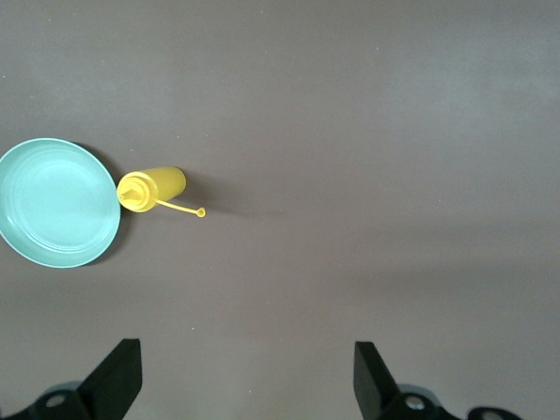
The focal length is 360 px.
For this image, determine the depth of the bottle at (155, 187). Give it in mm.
425
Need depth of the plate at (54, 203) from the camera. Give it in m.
0.558
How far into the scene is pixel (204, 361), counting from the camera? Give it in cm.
61.2
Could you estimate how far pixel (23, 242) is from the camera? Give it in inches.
22.0
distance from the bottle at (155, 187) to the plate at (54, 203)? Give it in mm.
245
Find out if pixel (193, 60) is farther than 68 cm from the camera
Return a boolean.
false
